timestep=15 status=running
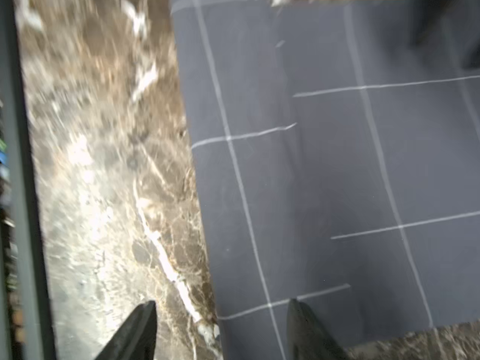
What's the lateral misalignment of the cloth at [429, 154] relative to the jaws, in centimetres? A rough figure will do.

15 centimeters to the right.

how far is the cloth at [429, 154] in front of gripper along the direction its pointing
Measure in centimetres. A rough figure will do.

11 centimeters.

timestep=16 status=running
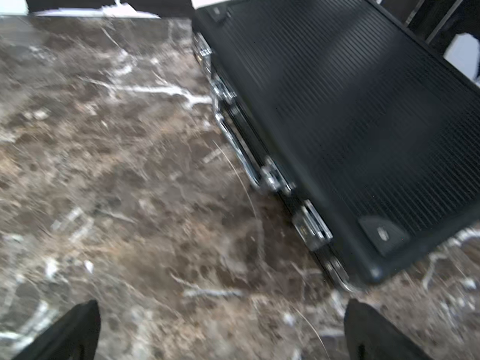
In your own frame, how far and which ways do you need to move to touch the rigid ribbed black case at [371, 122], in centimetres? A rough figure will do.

13 centimeters to the right; 2 centimeters up; 14 centimeters forward.

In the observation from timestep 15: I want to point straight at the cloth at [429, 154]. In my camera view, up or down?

Up.

